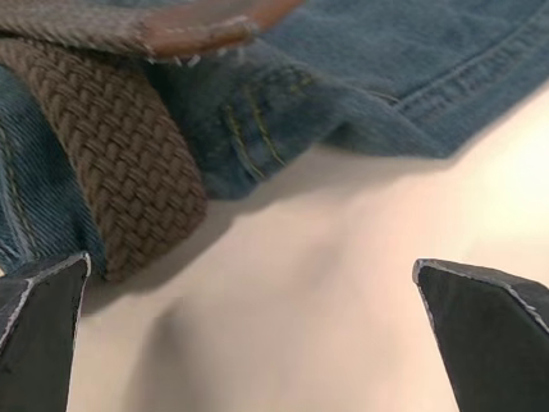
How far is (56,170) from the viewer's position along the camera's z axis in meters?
0.118

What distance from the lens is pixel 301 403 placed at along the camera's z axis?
10.9 centimetres

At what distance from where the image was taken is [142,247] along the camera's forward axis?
12.3cm

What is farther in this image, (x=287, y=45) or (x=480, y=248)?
(x=287, y=45)

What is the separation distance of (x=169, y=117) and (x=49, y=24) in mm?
37

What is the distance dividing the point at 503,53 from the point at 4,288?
0.175m

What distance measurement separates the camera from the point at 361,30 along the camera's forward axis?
0.622ft

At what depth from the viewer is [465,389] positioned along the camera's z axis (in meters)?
0.093

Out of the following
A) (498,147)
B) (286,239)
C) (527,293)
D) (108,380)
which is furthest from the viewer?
(498,147)

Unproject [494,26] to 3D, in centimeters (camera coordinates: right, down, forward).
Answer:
(7.9, -6.5, 19.0)

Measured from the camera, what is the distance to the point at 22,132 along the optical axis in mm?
113

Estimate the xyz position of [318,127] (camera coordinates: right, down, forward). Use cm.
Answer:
(1.3, -2.3, 15.2)

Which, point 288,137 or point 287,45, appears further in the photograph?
point 287,45

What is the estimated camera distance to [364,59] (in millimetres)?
179

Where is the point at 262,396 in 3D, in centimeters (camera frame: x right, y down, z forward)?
(-0.3, 4.2, 11.0)

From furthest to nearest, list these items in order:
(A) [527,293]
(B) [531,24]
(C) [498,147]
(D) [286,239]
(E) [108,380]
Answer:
(B) [531,24] > (C) [498,147] > (D) [286,239] > (E) [108,380] > (A) [527,293]

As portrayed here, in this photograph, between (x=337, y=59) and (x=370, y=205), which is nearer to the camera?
(x=370, y=205)

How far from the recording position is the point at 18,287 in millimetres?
72

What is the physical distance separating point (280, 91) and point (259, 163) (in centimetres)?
2.2

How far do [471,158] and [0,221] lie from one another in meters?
0.133

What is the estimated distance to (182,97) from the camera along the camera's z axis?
14.1cm

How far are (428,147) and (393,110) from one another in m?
0.016

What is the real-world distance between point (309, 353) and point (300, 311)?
1.1 centimetres
